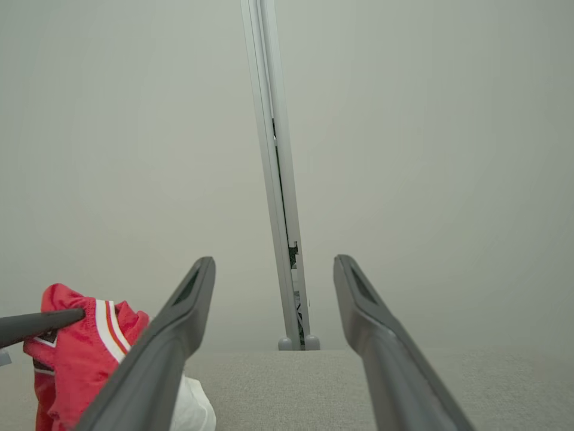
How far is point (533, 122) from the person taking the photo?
66.1cm

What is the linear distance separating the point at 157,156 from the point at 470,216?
0.771 metres

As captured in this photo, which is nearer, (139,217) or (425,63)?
(425,63)

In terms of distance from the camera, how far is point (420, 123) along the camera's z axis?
0.693m

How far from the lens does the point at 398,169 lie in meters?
0.709

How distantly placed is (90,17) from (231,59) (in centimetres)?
37.2

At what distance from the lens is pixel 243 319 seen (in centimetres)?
78.8

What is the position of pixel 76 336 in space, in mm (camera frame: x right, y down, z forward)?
(-164, 94, 212)

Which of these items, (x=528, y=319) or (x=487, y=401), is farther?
(x=528, y=319)

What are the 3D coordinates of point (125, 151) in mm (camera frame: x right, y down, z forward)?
(-421, -165, 756)

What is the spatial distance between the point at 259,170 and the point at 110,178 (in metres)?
0.402

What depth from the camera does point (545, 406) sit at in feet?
1.067

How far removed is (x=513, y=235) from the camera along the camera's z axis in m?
0.690

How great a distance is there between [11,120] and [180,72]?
0.509 m

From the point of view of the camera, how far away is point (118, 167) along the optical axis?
762mm

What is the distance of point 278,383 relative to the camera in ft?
1.326

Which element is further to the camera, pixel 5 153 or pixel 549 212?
pixel 5 153

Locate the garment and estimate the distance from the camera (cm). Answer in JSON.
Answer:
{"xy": [74, 353], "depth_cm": 19.7}
